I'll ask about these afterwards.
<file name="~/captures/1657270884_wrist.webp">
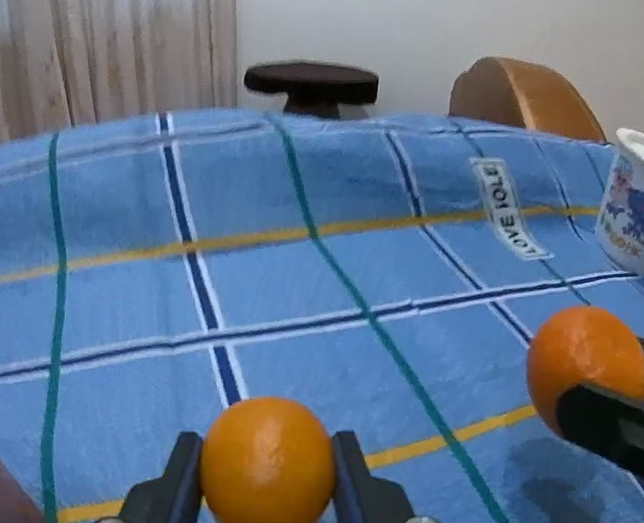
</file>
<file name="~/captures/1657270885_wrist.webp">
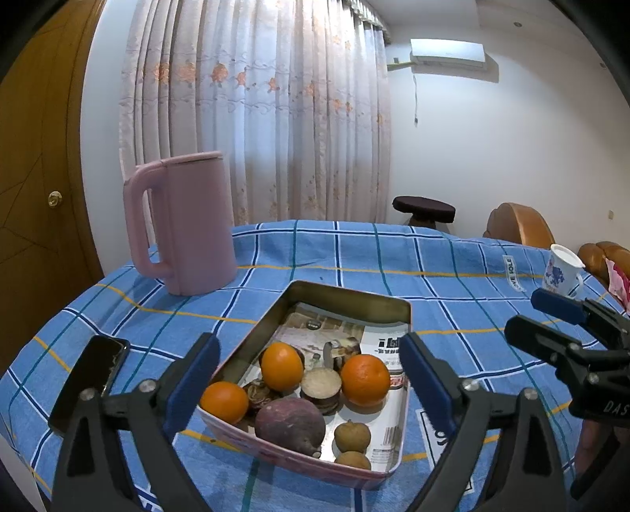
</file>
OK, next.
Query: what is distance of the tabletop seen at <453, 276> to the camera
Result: approximately 39.6 cm
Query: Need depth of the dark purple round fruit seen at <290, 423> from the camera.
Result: approximately 13.2 cm
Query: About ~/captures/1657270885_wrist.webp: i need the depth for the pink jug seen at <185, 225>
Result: approximately 30.6 cm
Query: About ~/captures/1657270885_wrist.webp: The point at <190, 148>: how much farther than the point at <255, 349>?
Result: approximately 55.7 cm
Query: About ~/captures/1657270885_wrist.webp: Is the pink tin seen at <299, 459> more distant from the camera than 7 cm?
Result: yep
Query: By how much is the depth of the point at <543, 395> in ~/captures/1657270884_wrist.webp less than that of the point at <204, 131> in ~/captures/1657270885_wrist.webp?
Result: 71.5 cm
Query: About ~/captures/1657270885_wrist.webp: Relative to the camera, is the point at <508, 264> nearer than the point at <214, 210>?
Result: nope
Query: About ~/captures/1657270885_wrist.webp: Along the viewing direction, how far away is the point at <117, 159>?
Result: approximately 56.1 cm
